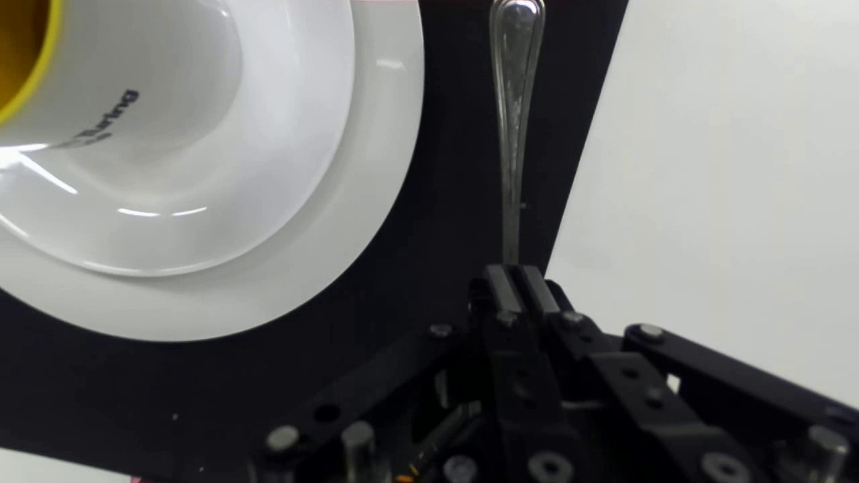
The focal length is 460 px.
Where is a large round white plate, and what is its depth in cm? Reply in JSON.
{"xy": [135, 210], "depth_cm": 20.4}
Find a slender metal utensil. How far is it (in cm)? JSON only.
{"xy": [523, 24], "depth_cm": 15.5}
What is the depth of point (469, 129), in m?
0.213
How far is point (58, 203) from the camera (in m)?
0.204
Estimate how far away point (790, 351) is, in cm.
23.2
